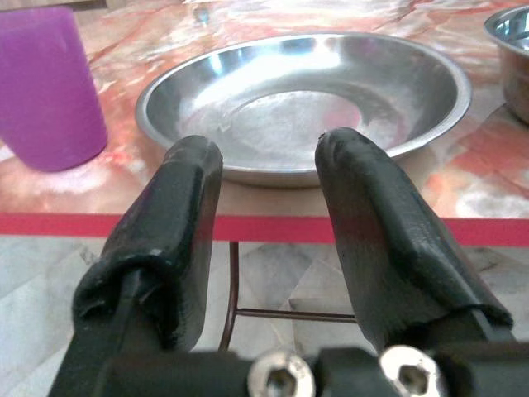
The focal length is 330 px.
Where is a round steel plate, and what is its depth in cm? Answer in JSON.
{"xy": [306, 99], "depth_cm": 24.9}
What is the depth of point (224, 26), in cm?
46.2
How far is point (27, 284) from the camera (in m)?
1.08
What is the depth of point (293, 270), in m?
1.02
